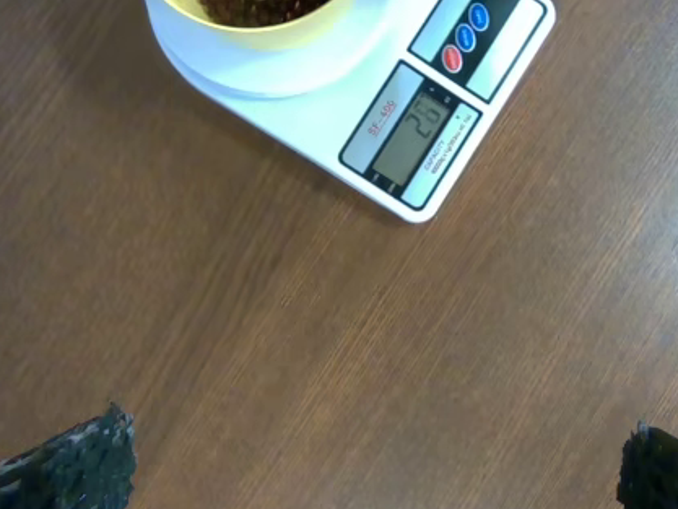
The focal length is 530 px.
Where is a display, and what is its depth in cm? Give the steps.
Location: (426, 116)
Opposite edges: (386, 177), (436, 101)
Apparent size = √((436 - 386)² + (177 - 101)²) = 91 px
Real size ≈ 5.1 cm
Depth = focal length · real size / apparent size = 530 · 5.1 / 91 = 29.7 cm
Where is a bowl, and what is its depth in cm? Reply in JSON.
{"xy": [282, 36], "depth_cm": 24.8}
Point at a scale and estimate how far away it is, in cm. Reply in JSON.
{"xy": [379, 100], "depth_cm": 29.3}
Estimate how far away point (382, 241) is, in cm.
30.9
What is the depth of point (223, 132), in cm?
31.8
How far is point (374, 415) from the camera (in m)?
0.302
